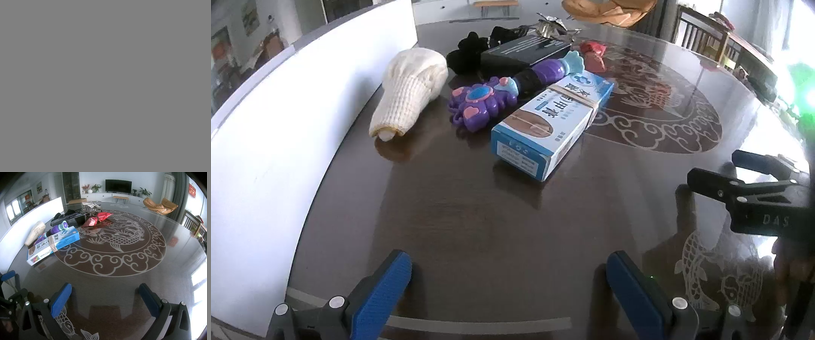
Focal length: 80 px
<question>distance camera the crumpled red wrapper @ <98, 218>
(A) 22.9 cm (B) 6.9 cm (C) 12.6 cm</question>
<answer>A</answer>
<question>I'm wondering how far the surface at <124, 245> is from the crumpled red wrapper @ <98, 218>.
(A) 4.7 cm (B) 7.7 cm (C) 2.8 cm (D) 12.9 cm</question>
<answer>D</answer>
<question>i need the depth for the surface at <133, 266>
(A) 10.0 cm (B) 14.8 cm</question>
<answer>B</answer>
<question>In this picture, how far from the camera is the surface at <133, 283>?
(A) 21.3 cm (B) 12.7 cm</question>
<answer>B</answer>
<question>Work out how far the surface at <160, 222> is from the camera's viewpoint.
(A) 49.8 cm (B) 30.0 cm</question>
<answer>B</answer>
<question>I'm trying to figure out if the surface at <64, 203> or the surface at <134, 275> is closer to the camera. Which?
(A) the surface at <64, 203> (B) the surface at <134, 275></question>
<answer>B</answer>
<question>quick check: the surface at <124, 245> or the surface at <148, 261> closer to cam?
(A) the surface at <148, 261> (B) the surface at <124, 245></question>
<answer>A</answer>
